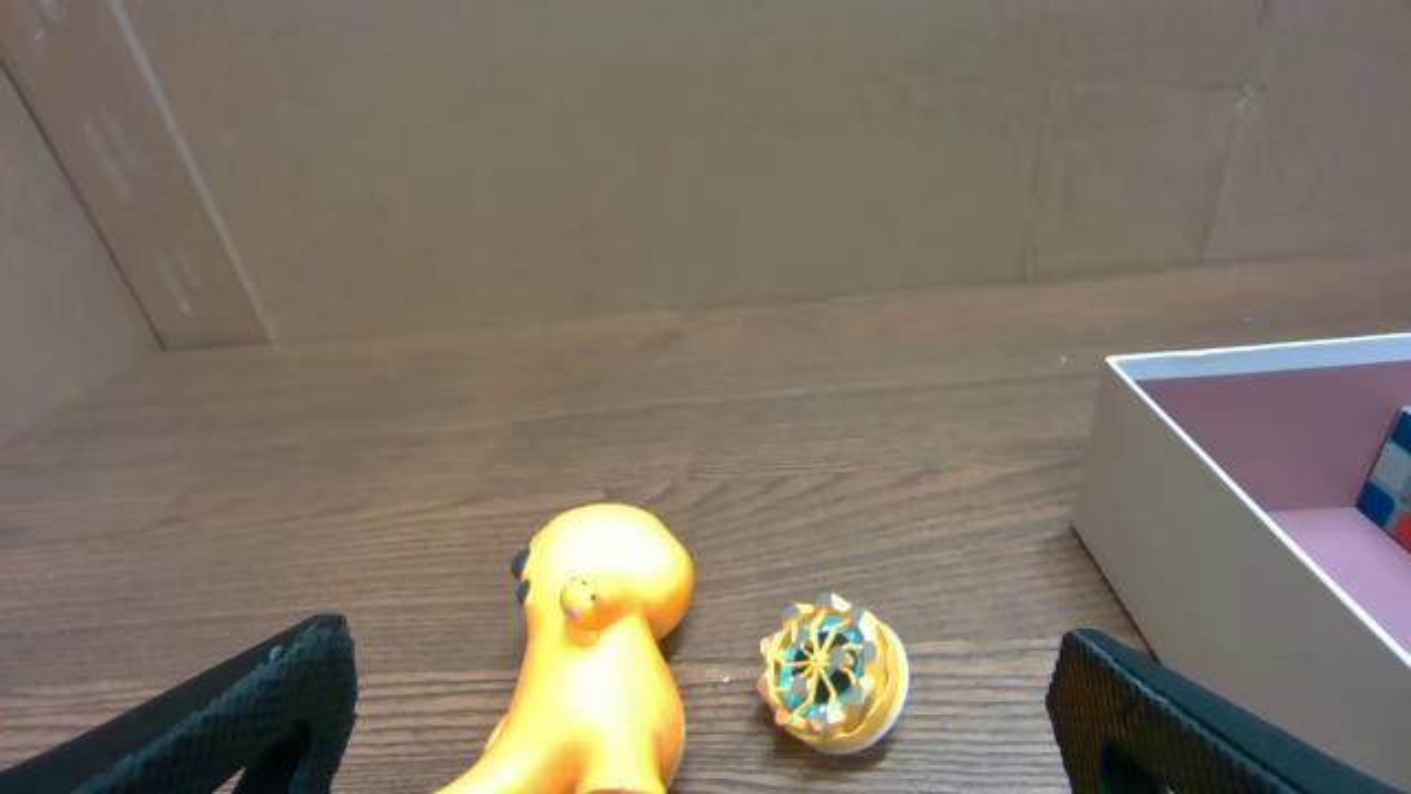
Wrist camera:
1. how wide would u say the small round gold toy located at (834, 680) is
About 50mm
